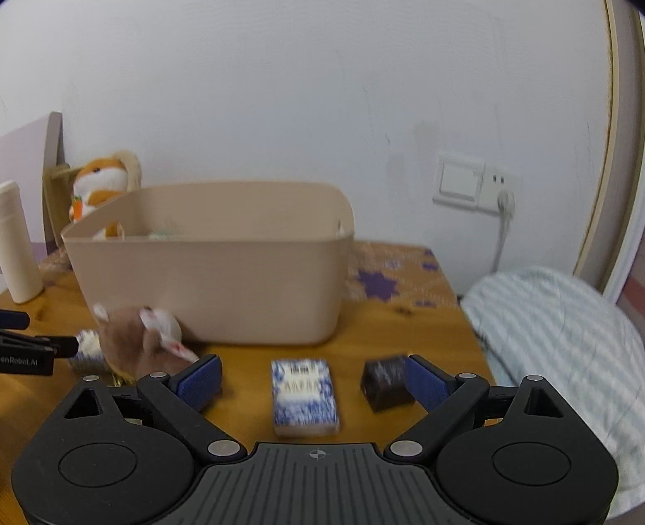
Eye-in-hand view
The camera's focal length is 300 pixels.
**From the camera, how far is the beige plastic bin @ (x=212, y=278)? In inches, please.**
Its depth is about 9.3 inches.

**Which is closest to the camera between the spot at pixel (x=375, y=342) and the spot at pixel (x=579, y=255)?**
The spot at pixel (x=375, y=342) is closer to the camera.

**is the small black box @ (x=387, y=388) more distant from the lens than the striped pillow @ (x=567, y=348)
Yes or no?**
No

